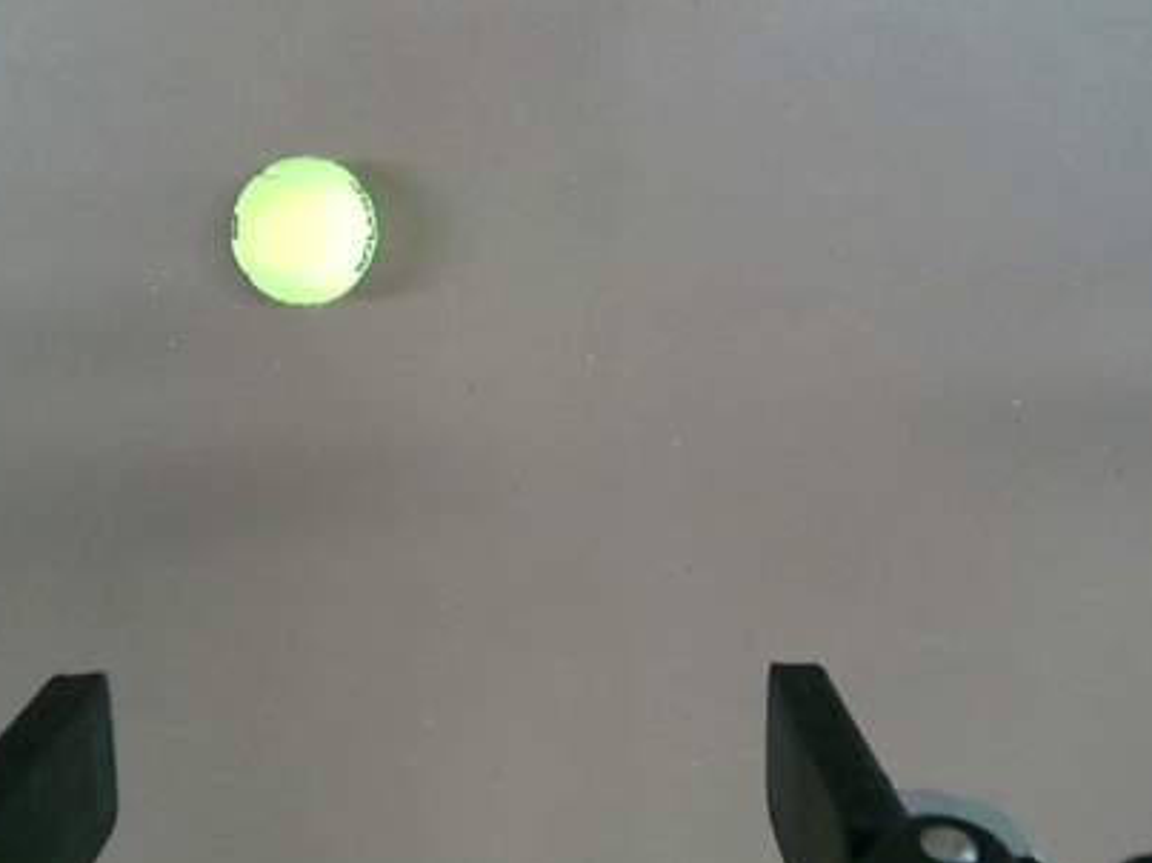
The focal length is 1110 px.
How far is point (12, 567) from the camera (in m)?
0.580
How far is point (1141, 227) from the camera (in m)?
0.555
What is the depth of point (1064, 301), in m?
0.560
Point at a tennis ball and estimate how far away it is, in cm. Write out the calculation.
Pixel: (301, 227)
Opposite edges: (304, 158), (304, 304)
Span in the image = 304 - 158 = 146 px
Actual span ≈ 6.8 cm
Distance from the camera = focal length · actual span / span in the image = 1110 · 6.8 / 146 = 51.7 cm
